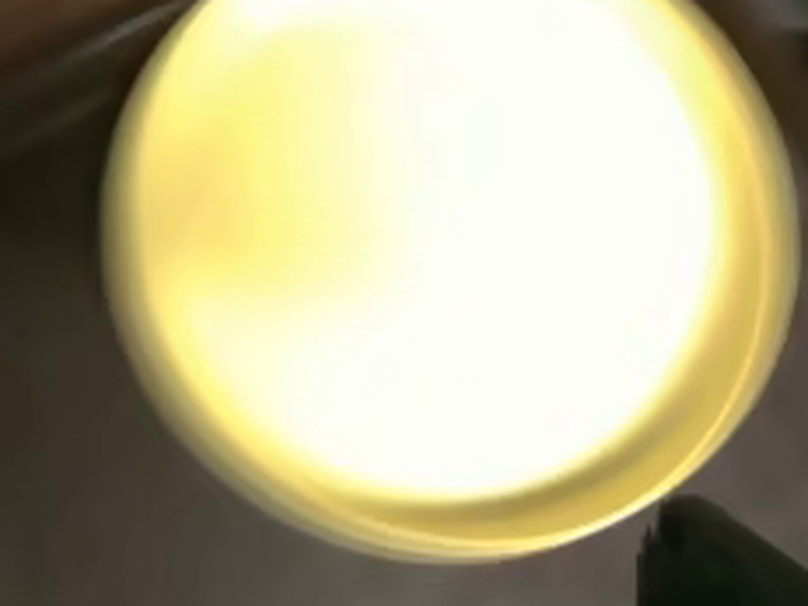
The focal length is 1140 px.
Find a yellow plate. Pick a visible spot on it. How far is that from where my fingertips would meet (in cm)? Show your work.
Where the fingertips would meet: pixel (274, 547), depth: about 9.5 cm
Yellow plate: pixel (452, 208), depth: about 33.5 cm
Ahead = object depth - fingertip depth = 33.5 - 9.5 = 24.0 cm
Right of the fingertips: about 5.0 cm
Down from the fingertips: about -1.5 cm
Straight-line distance = sqrt(ahead^2 + right^2 + down^2) = sqrt(24.0^2 + 5.0^2 + (-1.5)^2) = 24.6 cm
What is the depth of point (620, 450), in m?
0.312
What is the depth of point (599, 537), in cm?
30.7
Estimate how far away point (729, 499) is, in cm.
31.3
